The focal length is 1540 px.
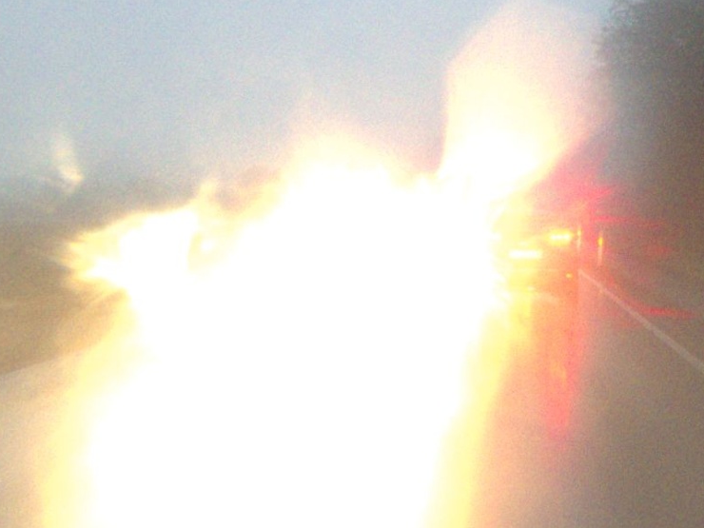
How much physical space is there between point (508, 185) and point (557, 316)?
211 cm

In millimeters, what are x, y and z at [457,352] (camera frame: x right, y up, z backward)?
(1640, -1315, -23943)

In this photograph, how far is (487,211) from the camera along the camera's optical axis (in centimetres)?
2390

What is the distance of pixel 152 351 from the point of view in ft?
59.8

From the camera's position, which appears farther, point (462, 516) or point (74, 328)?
point (74, 328)

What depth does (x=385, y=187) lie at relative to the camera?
3854 centimetres

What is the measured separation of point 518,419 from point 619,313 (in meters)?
2.22

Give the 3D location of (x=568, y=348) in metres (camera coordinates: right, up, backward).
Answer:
(3.37, -1.26, -23.79)

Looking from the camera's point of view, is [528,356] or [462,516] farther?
[528,356]

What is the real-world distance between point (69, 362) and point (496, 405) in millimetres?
8405

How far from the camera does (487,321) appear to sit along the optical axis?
78.6ft

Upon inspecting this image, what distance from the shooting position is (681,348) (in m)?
17.8

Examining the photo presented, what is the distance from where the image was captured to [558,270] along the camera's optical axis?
2366 centimetres

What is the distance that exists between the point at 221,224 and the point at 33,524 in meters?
10.5

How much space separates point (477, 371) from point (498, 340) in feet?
1.92

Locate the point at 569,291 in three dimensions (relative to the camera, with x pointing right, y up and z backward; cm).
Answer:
(337, -41, -2369)

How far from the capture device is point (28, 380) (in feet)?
52.8

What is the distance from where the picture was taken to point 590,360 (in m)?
23.7

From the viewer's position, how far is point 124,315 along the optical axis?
26855 mm

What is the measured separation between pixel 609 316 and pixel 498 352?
181 cm
